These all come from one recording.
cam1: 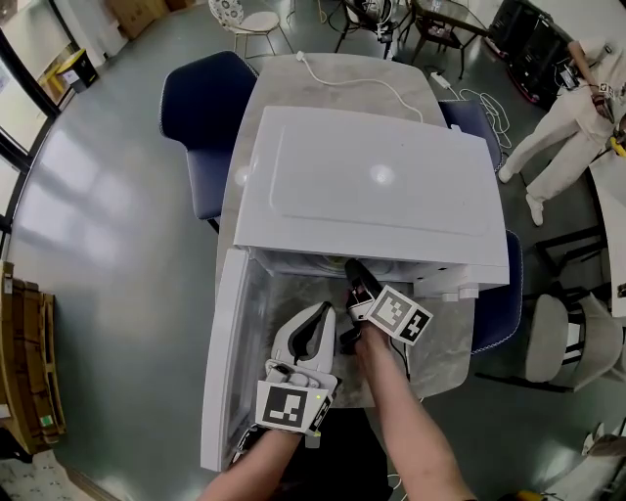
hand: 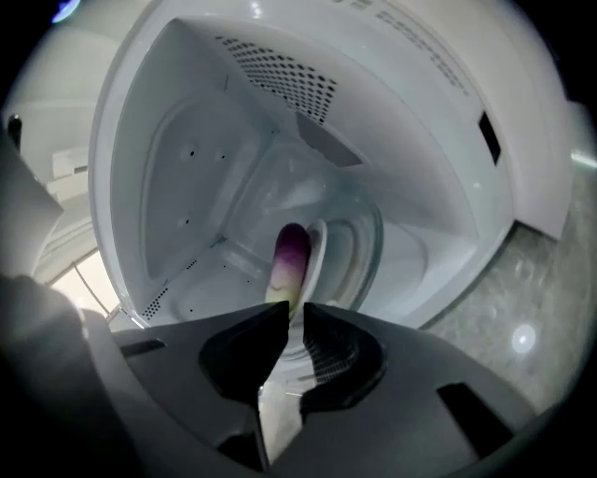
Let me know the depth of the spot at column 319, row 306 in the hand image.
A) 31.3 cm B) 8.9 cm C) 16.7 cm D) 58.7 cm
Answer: B
